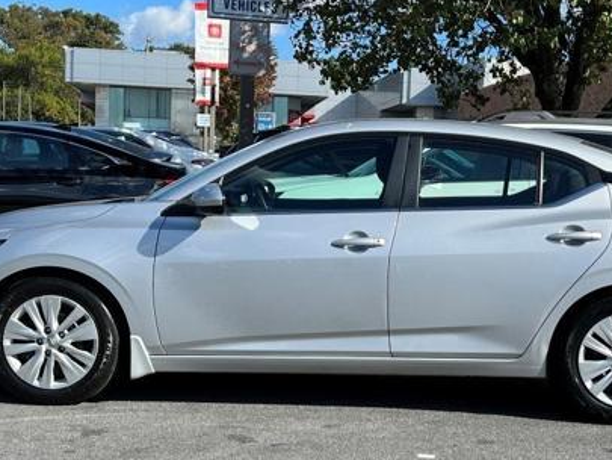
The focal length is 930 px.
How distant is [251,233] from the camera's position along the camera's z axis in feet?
17.0

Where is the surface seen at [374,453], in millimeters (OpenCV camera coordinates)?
(344, 1129, 4695)

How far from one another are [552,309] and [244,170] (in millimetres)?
1883

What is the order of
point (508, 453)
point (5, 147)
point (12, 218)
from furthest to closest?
point (5, 147), point (12, 218), point (508, 453)

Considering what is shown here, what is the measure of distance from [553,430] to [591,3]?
24.1 feet

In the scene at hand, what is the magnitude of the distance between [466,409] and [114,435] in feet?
6.68

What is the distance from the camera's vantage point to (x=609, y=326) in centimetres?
505

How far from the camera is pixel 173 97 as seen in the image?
69.3 metres

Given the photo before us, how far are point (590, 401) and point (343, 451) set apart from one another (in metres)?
1.45

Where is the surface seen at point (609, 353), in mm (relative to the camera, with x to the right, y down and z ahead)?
(1676, 679, 5054)

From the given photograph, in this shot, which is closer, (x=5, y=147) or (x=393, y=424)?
(x=393, y=424)

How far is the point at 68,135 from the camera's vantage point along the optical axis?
10.2 meters

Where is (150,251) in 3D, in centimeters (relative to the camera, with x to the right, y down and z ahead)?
(-86, 12, 523)

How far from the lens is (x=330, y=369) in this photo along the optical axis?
5.27 meters

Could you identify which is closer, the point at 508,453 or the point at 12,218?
the point at 508,453

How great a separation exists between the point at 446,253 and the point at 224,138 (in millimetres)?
48789

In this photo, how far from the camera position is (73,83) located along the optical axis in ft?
228

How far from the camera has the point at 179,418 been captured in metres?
5.24

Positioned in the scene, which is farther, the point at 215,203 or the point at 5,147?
the point at 5,147

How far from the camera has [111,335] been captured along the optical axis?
5.27 m

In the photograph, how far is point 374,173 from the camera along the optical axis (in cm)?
529

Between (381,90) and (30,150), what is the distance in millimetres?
60791

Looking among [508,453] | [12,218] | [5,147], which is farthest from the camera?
[5,147]
